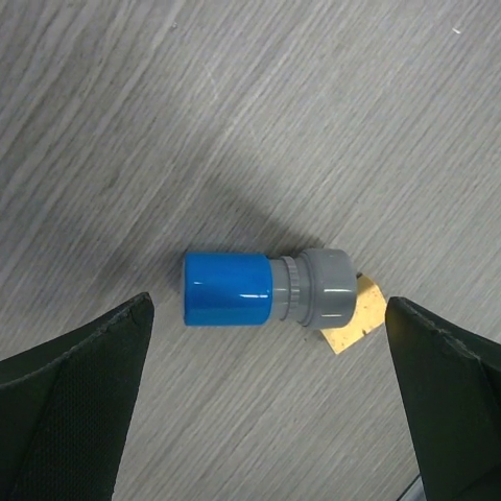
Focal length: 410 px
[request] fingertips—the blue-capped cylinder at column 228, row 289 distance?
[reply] 0.017 m
